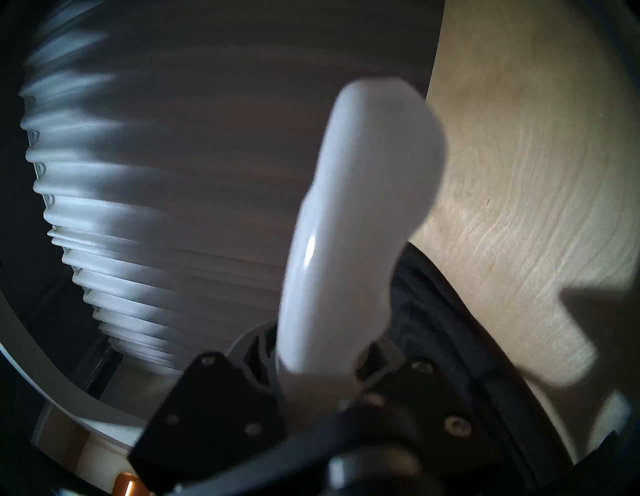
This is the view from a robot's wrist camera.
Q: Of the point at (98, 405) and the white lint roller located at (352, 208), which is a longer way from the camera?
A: The point at (98, 405).
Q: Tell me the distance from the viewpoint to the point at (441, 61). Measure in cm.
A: Approx. 28.3 cm.
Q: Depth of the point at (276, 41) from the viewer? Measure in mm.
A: Approx. 762 mm.
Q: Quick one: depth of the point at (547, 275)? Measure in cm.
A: Approx. 11.7 cm.
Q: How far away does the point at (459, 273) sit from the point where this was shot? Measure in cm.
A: Approx. 21.1 cm.
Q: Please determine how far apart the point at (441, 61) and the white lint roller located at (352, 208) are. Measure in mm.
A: Approx. 359 mm.
